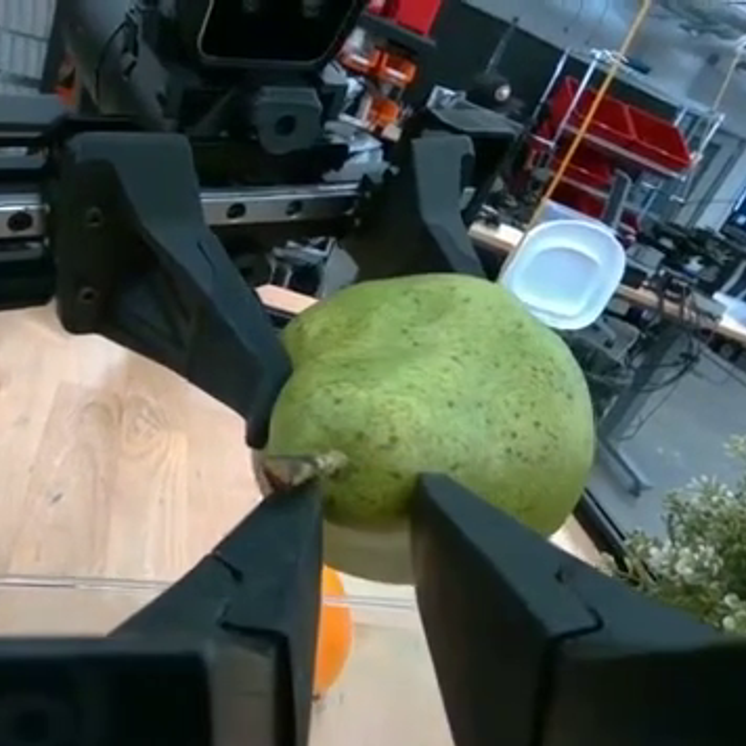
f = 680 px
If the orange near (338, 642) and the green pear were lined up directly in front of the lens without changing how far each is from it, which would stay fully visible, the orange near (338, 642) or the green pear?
the green pear
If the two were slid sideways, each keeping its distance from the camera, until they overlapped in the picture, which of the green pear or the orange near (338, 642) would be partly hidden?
the orange
